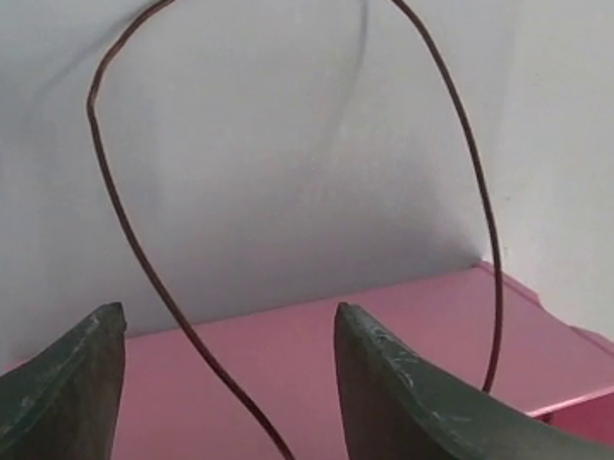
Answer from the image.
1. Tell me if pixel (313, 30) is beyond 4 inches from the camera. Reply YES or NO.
YES
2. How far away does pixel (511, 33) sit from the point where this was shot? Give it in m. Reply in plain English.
The depth of pixel (511, 33) is 0.214 meters.
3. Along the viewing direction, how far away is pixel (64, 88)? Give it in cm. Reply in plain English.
The estimated depth of pixel (64, 88) from the camera is 16.2 centimeters.
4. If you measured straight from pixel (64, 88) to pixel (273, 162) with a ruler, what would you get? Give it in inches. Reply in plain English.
The vector from pixel (64, 88) to pixel (273, 162) has a length of 2.5 inches.
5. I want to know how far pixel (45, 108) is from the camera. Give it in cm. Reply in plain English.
From where the picture was taken, pixel (45, 108) is about 16.2 centimeters away.
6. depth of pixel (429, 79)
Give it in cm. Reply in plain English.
Seen from the camera, pixel (429, 79) lies at a depth of 20.8 centimeters.
